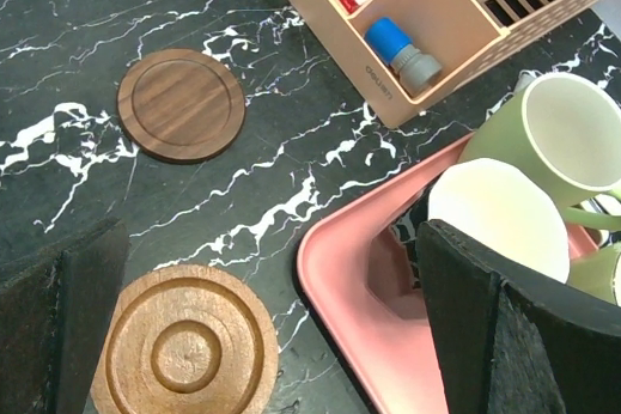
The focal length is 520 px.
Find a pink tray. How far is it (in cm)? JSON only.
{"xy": [353, 267], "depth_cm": 35.5}
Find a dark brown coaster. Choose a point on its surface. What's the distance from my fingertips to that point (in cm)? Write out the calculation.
Where the fingertips would meet: at (269, 229), depth ≈ 14.9 cm
Dark brown coaster: at (181, 91), depth ≈ 37.0 cm
Forward = object depth - fingertip depth = 37.0 - 14.9 = 22.1 cm
Right of the fingertips ≈ -7.4 cm
Down from the fingertips ≈ -7.2 cm
Distance = sqrt(forward^2 + right^2 + down^2) = sqrt(22.1^2 + (-7.4)^2 + (-7.2)^2) = 24.4 cm
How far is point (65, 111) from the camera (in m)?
0.35
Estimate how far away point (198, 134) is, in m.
0.36
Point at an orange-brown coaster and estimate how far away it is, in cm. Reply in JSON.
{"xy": [188, 365], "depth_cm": 30.5}
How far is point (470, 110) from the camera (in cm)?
43.9
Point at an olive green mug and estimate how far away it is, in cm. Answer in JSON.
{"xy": [558, 133], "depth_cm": 34.6}
